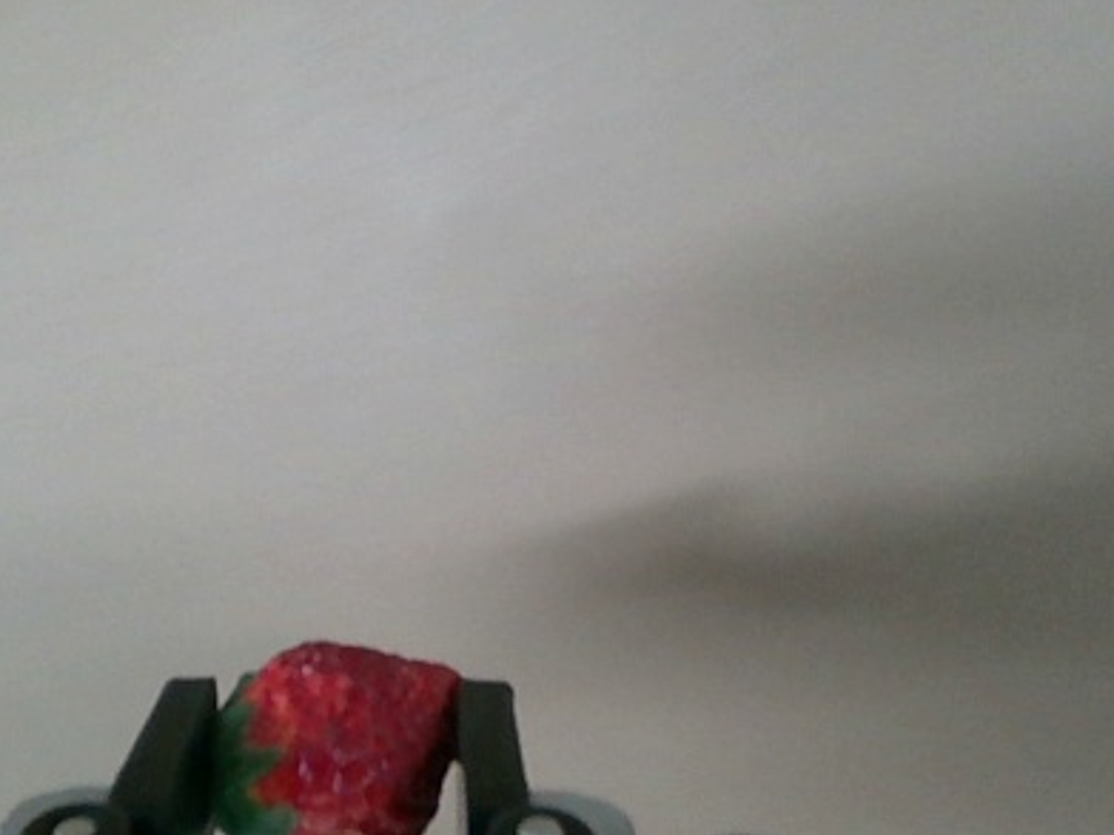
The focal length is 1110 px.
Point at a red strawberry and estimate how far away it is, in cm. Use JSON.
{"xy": [340, 736], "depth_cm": 14.3}
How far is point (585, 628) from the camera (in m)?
0.256
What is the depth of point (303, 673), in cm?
14.9
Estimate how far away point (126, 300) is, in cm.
27.7
